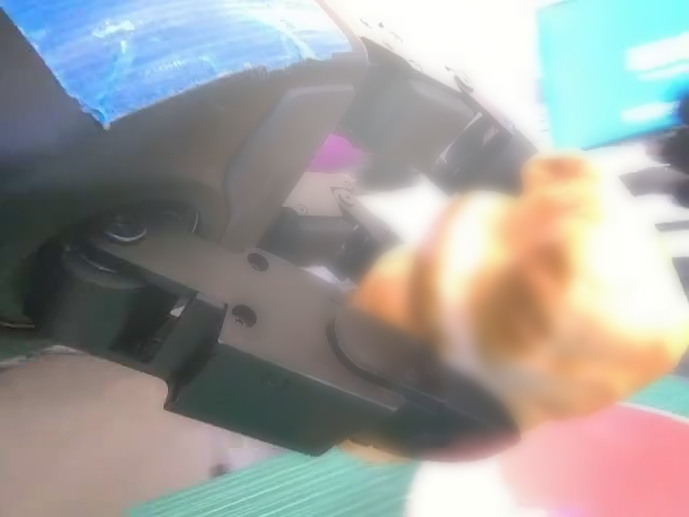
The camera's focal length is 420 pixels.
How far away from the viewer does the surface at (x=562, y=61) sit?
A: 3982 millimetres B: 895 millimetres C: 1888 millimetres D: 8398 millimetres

B

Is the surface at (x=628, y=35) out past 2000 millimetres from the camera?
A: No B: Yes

A

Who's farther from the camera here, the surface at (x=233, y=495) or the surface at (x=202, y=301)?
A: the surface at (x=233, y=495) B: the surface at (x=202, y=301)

A

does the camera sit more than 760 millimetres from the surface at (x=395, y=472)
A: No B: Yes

A

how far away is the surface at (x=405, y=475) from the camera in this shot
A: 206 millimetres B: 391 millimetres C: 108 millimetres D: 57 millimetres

B

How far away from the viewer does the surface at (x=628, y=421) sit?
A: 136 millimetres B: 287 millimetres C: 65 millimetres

B

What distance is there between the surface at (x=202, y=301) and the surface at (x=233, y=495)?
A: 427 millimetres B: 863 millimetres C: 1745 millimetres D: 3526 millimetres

A

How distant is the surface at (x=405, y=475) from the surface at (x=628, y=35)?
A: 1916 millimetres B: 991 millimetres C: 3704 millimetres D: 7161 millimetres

B

